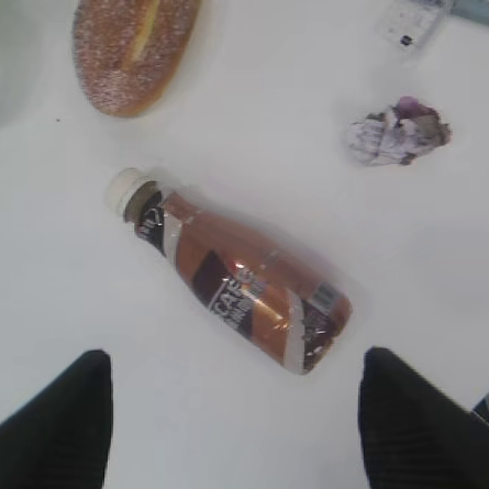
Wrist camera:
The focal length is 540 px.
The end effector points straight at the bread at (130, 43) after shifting 0.059 metres left and 0.069 metres up.
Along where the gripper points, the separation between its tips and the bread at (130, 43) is 0.232 metres.
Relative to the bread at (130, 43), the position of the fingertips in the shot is lower.
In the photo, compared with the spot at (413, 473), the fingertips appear higher.
